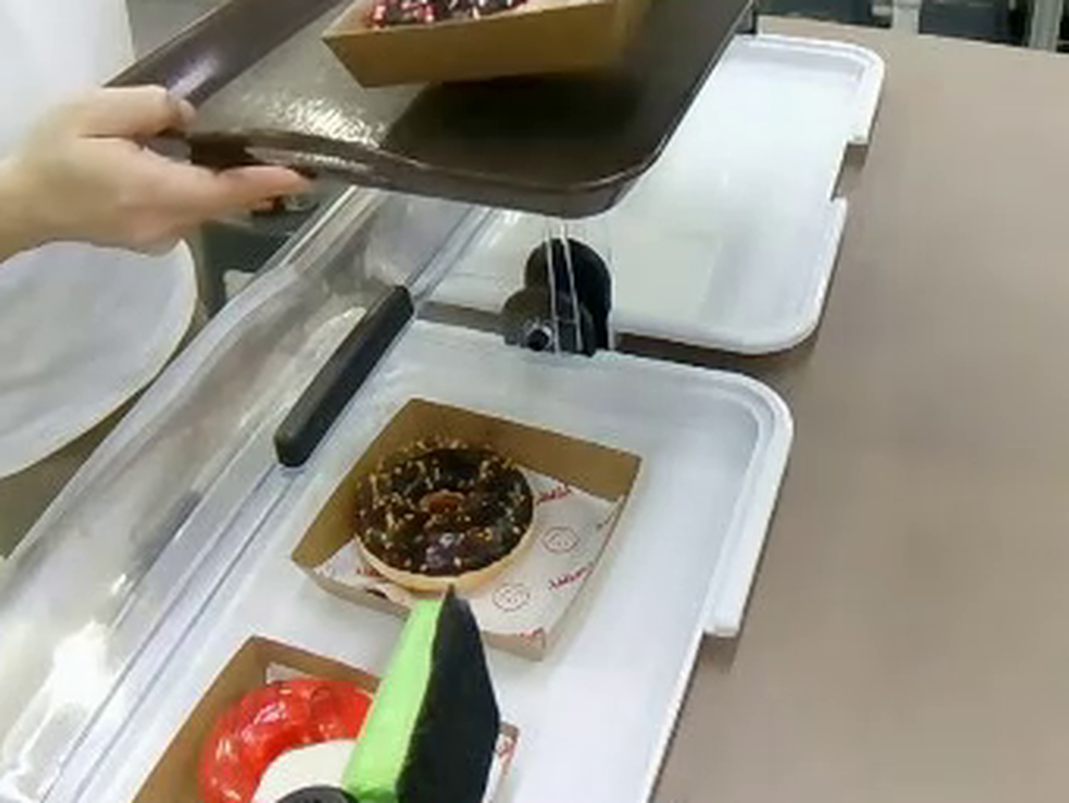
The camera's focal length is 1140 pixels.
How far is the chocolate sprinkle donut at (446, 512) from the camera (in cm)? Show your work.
True span ≈ 8.9 cm
Edges: (358, 509), (531, 509)
Span in the image = 531 - 358 = 173 px
Depth = focal length · true span / span in the image = 1140 · 8.9 / 173 = 58.6 cm
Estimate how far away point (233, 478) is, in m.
0.593
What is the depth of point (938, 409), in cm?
67.6
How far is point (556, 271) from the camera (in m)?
0.650
